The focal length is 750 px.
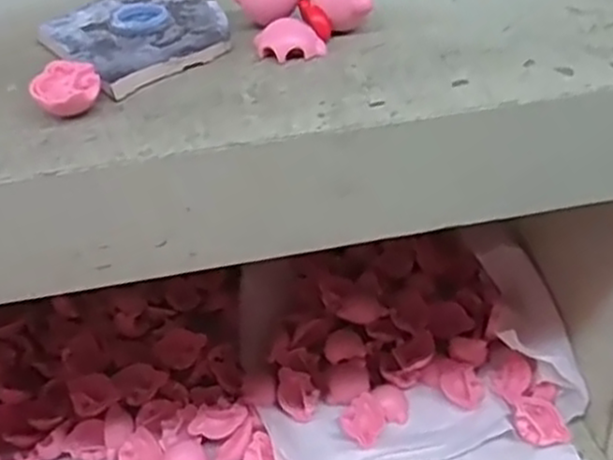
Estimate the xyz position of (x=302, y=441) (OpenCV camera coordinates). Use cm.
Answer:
(-0.3, 14.1, 49.9)

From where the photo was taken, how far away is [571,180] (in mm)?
337

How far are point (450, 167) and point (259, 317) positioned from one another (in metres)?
0.288

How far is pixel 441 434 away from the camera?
50.1cm

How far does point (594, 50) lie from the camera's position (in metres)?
0.338

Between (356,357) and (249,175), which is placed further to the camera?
(356,357)

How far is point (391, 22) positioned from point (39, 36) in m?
0.179

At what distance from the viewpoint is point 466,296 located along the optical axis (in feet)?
1.899

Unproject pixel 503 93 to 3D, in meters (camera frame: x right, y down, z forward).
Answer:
(0.083, -0.057, 0.314)

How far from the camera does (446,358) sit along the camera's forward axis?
1.766 feet

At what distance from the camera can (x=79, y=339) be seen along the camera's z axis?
54.0cm

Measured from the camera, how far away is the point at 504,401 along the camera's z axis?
506 millimetres

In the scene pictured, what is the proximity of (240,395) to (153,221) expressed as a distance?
245 mm

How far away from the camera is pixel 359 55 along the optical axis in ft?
1.138

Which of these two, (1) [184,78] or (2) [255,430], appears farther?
(2) [255,430]

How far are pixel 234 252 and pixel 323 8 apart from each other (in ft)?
0.412

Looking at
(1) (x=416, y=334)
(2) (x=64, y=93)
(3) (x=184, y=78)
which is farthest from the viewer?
(1) (x=416, y=334)

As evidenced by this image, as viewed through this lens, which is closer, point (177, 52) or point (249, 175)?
point (249, 175)

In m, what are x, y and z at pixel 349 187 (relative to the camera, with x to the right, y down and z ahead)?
(0.019, -0.018, 0.321)

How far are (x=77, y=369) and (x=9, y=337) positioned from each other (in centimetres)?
6.8

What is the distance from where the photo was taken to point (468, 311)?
565 millimetres

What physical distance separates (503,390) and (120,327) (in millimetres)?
281

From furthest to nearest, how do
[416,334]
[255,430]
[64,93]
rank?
[416,334] > [255,430] > [64,93]
